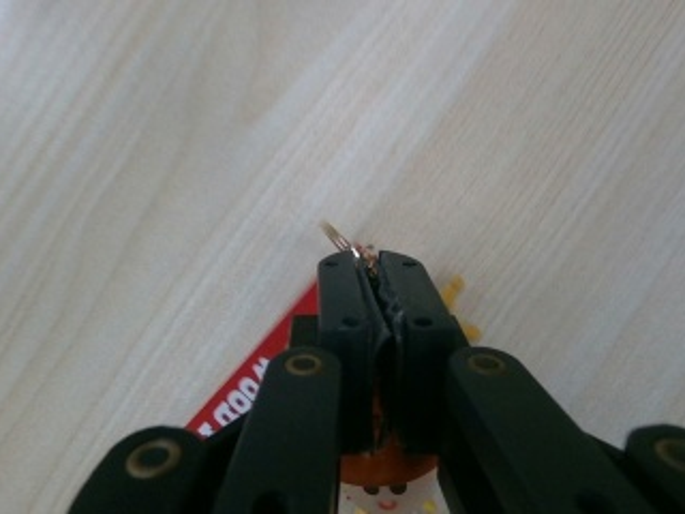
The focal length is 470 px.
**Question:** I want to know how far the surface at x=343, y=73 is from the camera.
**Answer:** 15.0cm

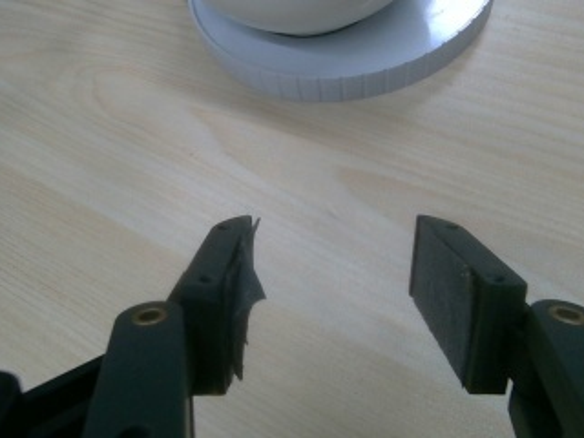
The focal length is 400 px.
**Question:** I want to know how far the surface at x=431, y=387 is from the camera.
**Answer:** 13.5cm

